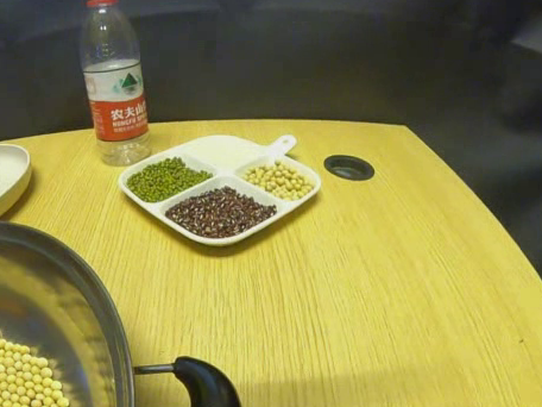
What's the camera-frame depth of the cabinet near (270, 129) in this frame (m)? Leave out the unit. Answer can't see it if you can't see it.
can't see it
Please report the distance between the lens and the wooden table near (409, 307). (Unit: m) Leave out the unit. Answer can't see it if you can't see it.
0.252
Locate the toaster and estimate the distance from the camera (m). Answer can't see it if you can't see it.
can't see it
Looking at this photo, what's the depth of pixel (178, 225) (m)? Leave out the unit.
0.294
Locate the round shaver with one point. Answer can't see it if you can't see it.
can't see it
